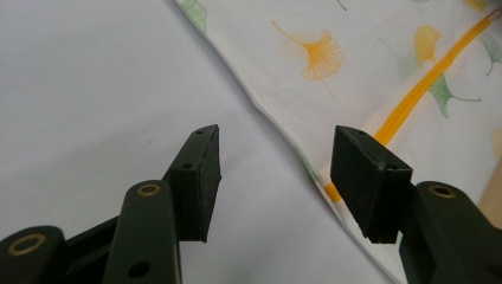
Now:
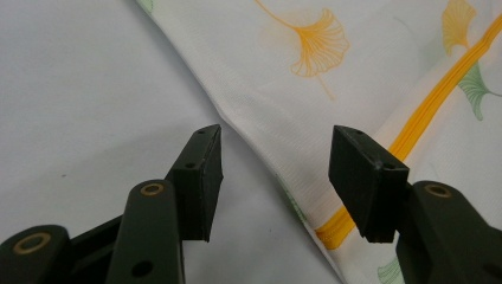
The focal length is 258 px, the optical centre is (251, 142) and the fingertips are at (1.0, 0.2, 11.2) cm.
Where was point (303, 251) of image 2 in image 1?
[316, 213]
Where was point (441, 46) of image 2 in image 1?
[414, 61]
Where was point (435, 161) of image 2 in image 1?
[412, 147]
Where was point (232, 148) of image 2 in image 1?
[261, 129]
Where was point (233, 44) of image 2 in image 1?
[260, 54]
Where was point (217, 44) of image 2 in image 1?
[248, 54]
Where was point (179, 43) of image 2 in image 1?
[222, 53]
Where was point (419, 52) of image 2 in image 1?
[397, 65]
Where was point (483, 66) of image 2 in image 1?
[448, 77]
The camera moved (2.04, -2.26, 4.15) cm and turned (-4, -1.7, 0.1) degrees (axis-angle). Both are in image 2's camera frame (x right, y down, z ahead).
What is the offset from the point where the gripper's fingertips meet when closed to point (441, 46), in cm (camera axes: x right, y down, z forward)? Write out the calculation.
In image 1: (414, 61)
Lens distortion: small
Corrected for the turn = (414, 61) rotated by (4, 1.7, -0.1) degrees = (429, 39)
Disparity in x = 429 - 441 = -12 px
Pixels from centre = 429 - 251 = 178 px
Depth = (focal length * move right - pixels from centre * move ahead) / disparity = (258 * 2.04 - 178 * 4.15) / (-12) = (526.32 - 738.7) / (-12) = -212.38 / (-12) = 17.7 cm
Right of the camera ≈ 13.2 cm
Down from the camera ≈ -6.7 cm
From the fingertips = (right, down, depth) - fingertips = (13.2, -6.7, 17.7) - (1.0, 0.2, 11.2) = (12.2, -6.9, 6.5) cm
Between the fingers? no
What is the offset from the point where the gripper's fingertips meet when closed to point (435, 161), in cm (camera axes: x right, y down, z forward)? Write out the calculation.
In image 1: (412, 147)
Lens distortion: small
Corrected for the turn = (412, 147) rotated by (4, 1.7, -0.1) degrees = (423, 129)
Disparity in y = 129 - 161 = -32 px
Pixels from centre = 129 - 142 = -13 px
Depth = (focal length * move down - pixels from centre * move ahead) / disparity = (258 * (-2.26) - (-13) * 4.15) / (-32) = (-583.08 - (-53.95)) / (-32) = -529.13 / (-32) = 16.5 cm
Right of the camera = (x - centre x) * depth / focal length = (435 - 251) * 16.5 / 258 = 11.8 cm
Down from the camera = (y - centre y) * depth / focal length = (161 - 142) * 16.5 / 258 = 1.2 cm
From the fingertips = (right, down, depth) - fingertips = (11.8, 1.2, 16.5) - (1.0, 0.2, 11.2) = (10.8, 1.0, 5.3) cm
Between the fingers? no
